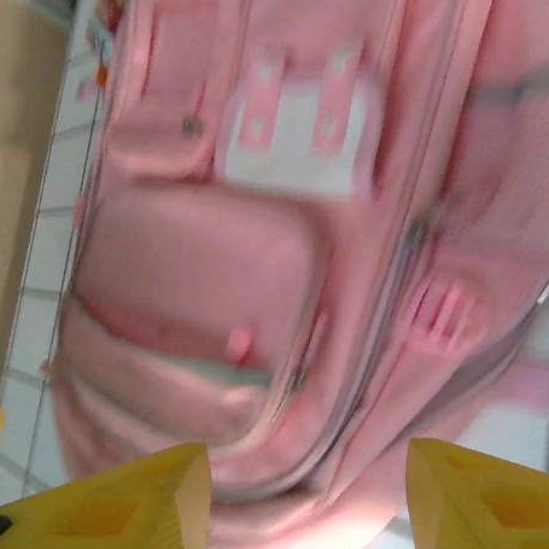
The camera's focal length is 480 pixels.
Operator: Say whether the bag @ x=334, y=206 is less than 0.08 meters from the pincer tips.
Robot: No.
